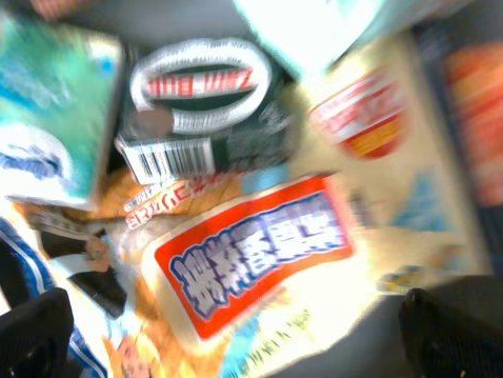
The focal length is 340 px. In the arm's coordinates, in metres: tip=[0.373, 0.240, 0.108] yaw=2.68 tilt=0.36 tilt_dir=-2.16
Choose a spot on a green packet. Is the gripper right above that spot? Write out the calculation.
Green packet: at (31, 155)
Where the gripper would land: (223, 244)
Error right in the picture ≈ -0.083 m
Error up in the picture ≈ 0.041 m
Picture right, in the arm's axes = (cos(yaw), sin(yaw)) = (cos(2.68), sin(2.68)) = (-0.895, 0.445)
Picture up, in the arm's axes = (-sin(yaw), cos(yaw)) = (-0.445, -0.895)
Move = error right * picture right + error up * picture up = -0.083 * (-0.895, 0.445) + 0.041 * (-0.445, -0.895) = (0.056, -0.074) m
Target = tip + move = (0.373, 0.240) + (0.056, -0.074) = (0.429, 0.166) m
Length of the move = sqrt(0.056^2 + (-0.074)^2) = 0.093 m
Lined up (within 0.02 m)? 0.093 >= 0.02, so no
